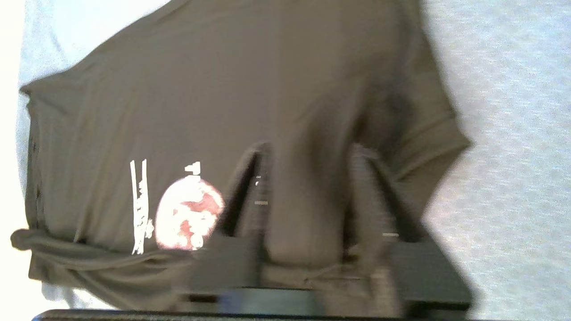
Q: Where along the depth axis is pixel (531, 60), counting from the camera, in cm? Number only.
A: 15.1
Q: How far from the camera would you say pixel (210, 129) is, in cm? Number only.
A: 28.9
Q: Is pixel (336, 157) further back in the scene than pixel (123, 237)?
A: No.
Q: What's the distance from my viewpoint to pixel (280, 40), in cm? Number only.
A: 23.9
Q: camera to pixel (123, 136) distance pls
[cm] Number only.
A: 38.8
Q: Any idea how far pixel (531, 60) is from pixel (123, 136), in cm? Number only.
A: 42.2
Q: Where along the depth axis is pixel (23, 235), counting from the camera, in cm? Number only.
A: 53.5
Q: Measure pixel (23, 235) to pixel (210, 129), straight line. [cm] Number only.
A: 51.3
